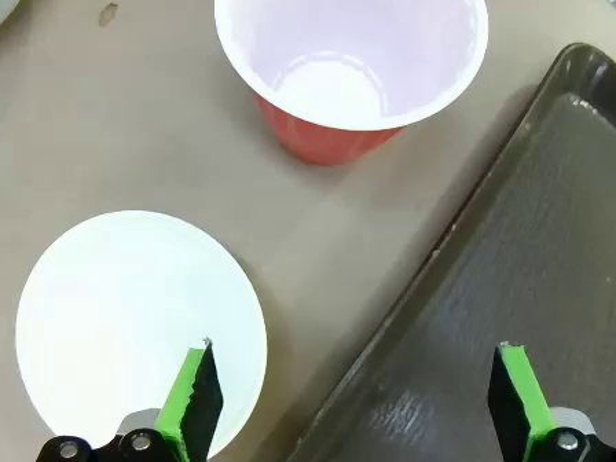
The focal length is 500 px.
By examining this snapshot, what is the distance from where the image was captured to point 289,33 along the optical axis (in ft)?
0.781

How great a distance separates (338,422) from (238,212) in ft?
0.390

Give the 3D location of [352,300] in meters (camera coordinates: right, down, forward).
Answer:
(0.023, 0.036, 0.252)

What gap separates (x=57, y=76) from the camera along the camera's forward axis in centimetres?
26.3

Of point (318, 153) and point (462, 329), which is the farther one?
point (462, 329)

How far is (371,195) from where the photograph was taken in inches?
10.28

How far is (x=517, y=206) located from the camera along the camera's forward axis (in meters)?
0.260

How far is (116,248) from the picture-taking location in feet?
0.662

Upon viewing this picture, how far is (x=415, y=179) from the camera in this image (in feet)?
0.865

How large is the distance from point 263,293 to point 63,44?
0.193 m

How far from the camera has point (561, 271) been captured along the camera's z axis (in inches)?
10.06

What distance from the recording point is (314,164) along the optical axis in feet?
0.843

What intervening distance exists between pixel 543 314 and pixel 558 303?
1.2 centimetres

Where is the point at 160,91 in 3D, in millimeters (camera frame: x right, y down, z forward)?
(-84, -77, 264)

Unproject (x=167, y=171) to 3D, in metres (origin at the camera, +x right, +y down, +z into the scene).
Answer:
(-0.075, -0.031, 0.258)

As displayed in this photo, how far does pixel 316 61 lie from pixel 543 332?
19.6 centimetres

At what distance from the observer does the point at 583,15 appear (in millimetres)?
286

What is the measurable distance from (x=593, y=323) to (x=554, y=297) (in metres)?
0.031

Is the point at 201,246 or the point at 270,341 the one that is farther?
the point at 270,341

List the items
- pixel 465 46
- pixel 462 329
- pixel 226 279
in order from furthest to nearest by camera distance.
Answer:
pixel 462 329, pixel 226 279, pixel 465 46

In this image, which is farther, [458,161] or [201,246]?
[458,161]

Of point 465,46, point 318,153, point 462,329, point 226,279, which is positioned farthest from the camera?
point 462,329

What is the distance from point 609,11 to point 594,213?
15.8 cm
